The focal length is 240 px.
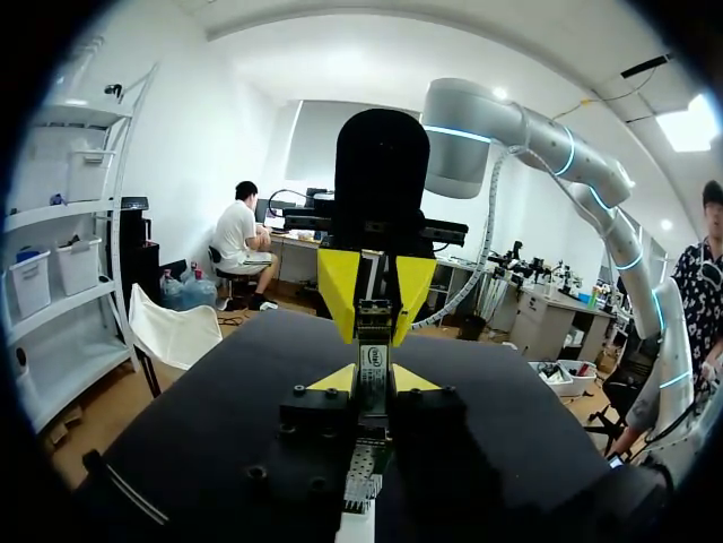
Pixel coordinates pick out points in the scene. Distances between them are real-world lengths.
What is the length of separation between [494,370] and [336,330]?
0.368 m

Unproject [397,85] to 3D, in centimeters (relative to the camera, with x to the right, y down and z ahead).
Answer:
(26.6, -208.1, 196.3)

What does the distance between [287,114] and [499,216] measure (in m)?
3.166

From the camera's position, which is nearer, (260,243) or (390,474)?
(390,474)

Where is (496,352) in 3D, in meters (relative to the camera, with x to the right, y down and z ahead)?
(0.317, 0.193, 0.529)

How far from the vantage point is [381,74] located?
179.6 centimetres

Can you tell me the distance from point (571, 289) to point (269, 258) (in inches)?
132.90

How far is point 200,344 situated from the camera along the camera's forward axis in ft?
2.928

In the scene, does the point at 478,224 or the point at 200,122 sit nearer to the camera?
the point at 200,122

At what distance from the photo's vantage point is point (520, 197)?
2.500 m

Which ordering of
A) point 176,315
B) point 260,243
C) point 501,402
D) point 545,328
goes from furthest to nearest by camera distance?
point 260,243, point 545,328, point 176,315, point 501,402

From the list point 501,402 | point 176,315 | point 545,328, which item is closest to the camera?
point 501,402

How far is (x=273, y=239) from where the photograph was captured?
2290 mm

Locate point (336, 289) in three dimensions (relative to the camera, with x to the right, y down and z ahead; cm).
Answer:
(-2.0, 0.7, 12.7)

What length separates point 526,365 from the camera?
0.466m

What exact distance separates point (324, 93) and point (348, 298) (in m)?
3.268

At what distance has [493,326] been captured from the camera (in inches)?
90.26

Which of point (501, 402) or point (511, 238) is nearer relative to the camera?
point (501, 402)

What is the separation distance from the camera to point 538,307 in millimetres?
1519

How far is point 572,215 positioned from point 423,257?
3.625 m

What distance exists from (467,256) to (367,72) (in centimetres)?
241.8

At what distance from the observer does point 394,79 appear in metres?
1.861

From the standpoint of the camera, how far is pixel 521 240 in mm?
2583
